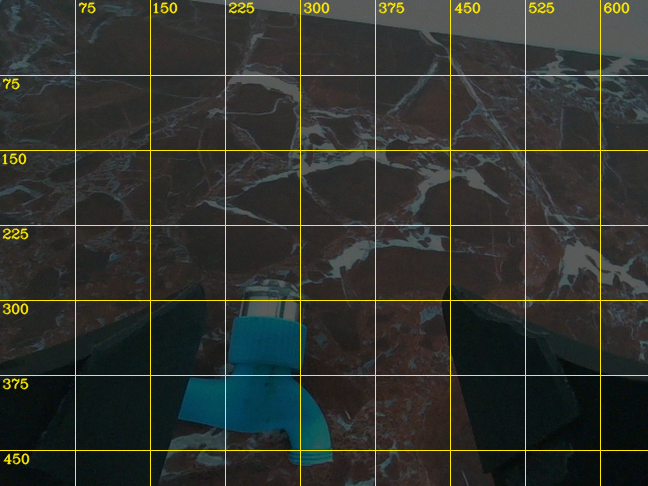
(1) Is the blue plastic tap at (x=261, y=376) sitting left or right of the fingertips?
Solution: left
